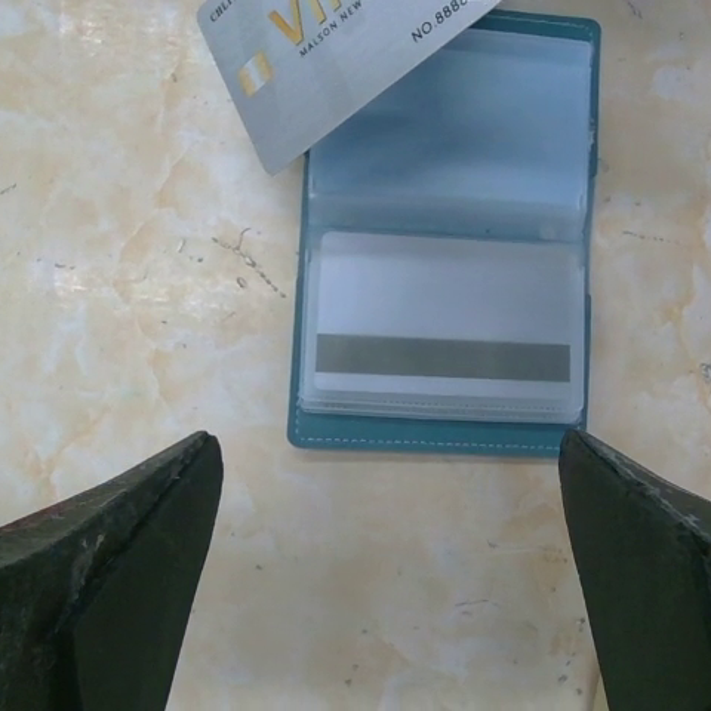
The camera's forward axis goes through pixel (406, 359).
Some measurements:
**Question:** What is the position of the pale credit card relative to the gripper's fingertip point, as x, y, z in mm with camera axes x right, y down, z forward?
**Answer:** -21, -102, 21

